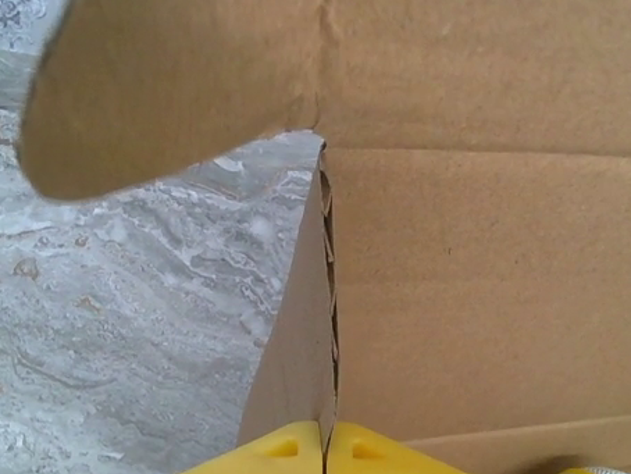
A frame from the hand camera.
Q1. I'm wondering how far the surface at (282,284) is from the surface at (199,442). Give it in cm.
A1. about 11 cm

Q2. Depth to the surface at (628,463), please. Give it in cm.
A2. about 28 cm

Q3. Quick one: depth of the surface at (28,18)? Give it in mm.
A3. about 452 mm

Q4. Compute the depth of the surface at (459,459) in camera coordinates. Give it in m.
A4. about 0.23 m

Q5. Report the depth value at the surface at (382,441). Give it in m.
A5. about 0.08 m

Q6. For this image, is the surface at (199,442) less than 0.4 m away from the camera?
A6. yep

